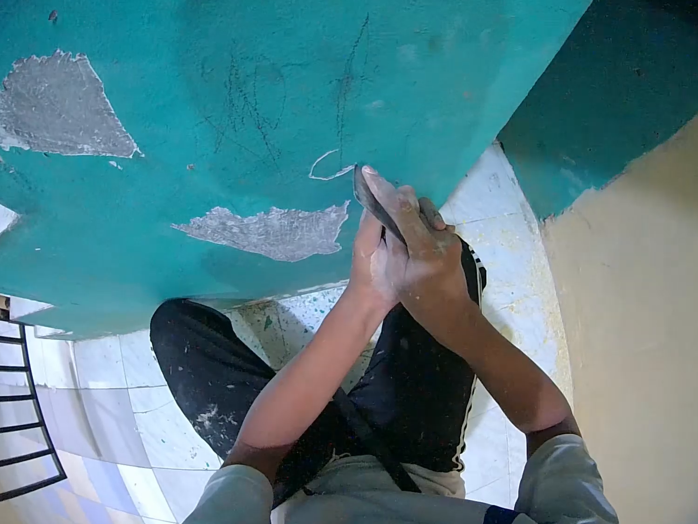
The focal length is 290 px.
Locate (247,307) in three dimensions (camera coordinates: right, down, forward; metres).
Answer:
(-0.295, 0.132, 0.793)

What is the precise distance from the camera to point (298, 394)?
0.290 metres

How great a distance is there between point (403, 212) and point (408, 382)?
29.8 cm

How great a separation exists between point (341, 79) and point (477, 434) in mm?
941

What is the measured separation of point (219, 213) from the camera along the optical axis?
9.59 inches

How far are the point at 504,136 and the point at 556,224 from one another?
0.405 meters

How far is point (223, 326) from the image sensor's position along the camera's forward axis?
0.519 m

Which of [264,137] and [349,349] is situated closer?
[264,137]

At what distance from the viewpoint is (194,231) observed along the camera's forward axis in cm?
25.7

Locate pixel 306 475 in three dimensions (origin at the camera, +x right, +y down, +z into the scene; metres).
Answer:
(-0.067, 0.338, 0.360)

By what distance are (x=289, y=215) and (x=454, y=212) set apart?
74.5 centimetres

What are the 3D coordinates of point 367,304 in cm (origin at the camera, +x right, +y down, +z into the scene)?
(1.9, 4.4, 29.5)

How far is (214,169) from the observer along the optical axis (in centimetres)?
17.7

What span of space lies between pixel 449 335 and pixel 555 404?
0.210 meters

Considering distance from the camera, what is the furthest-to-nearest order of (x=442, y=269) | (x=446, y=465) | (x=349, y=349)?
(x=446, y=465) > (x=349, y=349) > (x=442, y=269)

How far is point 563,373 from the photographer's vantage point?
76.8 centimetres

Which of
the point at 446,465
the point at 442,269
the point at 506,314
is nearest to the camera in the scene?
the point at 442,269

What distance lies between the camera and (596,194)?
0.590 m

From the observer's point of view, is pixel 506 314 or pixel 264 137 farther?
pixel 506 314

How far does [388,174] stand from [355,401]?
343 millimetres

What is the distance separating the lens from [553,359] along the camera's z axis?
77.7 centimetres

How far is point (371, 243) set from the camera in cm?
26.3
